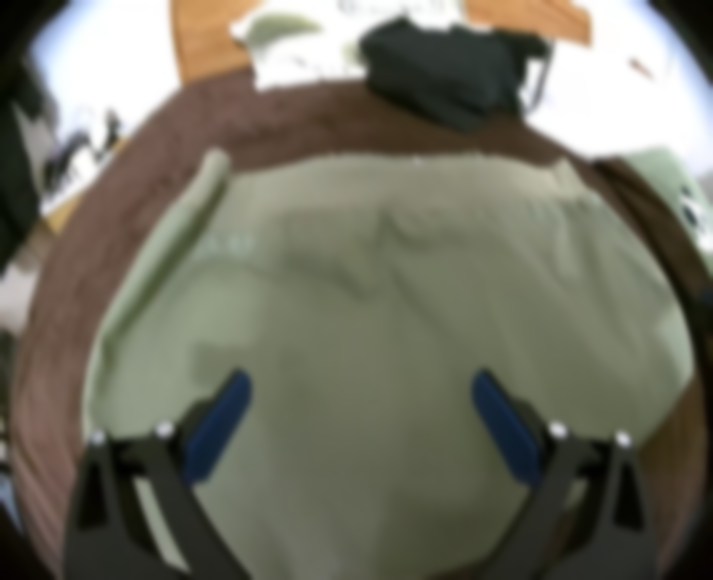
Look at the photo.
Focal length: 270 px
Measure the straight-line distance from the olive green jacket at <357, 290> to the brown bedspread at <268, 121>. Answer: Around 31.6 cm.
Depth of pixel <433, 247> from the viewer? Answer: 19.9 cm, roughly.
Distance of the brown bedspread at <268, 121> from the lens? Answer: It's 32.3 cm away.
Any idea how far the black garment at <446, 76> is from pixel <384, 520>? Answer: That's roughly 50.3 cm.
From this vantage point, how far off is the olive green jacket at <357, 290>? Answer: 18.0 cm.
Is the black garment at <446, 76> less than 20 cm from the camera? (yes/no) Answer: No.
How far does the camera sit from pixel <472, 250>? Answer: It's roughly 19.8 cm from the lens.
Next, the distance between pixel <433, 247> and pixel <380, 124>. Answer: Best guess: 23.2 cm.
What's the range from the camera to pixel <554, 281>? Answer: I'd estimate 18.6 cm.
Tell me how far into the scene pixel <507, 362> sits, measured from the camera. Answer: 15.7 cm or so.
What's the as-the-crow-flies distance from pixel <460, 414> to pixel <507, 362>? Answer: About 4.9 cm.
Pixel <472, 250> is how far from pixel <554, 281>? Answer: The distance is about 7.9 cm.
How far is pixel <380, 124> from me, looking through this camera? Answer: Somewhere near 31.9 cm.
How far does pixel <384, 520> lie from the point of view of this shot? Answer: Roughly 11.0 cm from the viewpoint.
